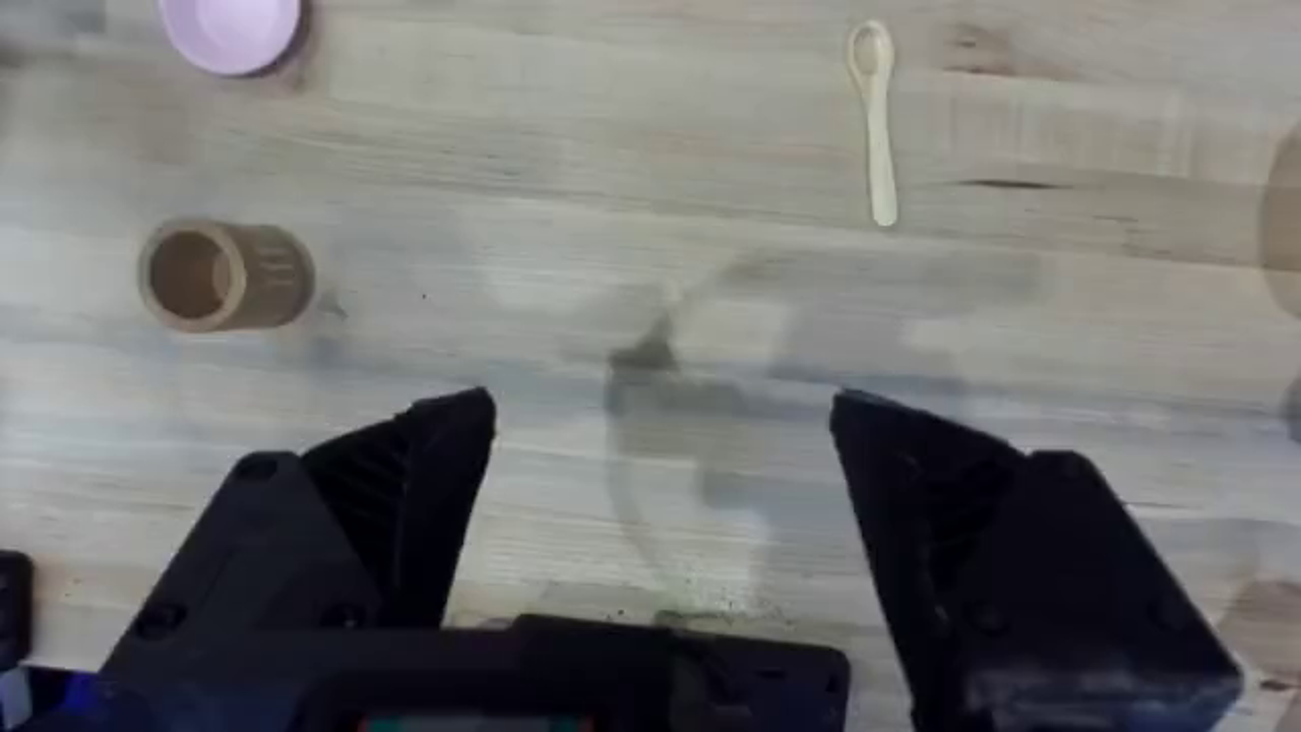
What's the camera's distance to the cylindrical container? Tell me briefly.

Estimated at 38.3 cm.

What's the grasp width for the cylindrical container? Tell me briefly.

It's about 5.4 cm across.

